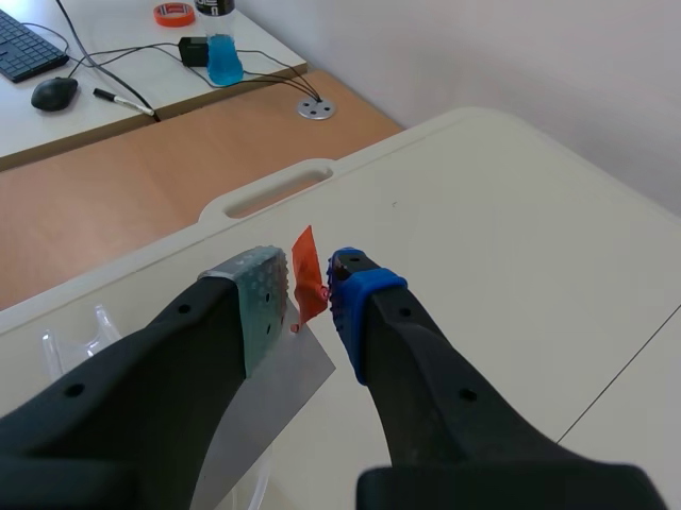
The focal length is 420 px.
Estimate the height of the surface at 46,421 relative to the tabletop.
Approx. 18.5 centimetres
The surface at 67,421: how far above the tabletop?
Approx. 18.5 centimetres
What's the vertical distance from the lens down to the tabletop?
Approx. 24.7 centimetres
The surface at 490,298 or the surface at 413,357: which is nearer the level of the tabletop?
The surface at 490,298
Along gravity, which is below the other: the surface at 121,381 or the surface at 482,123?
The surface at 482,123
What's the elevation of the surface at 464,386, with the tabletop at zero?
Approx. 18.2 centimetres
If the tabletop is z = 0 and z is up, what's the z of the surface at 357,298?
Approx. 16.2 centimetres
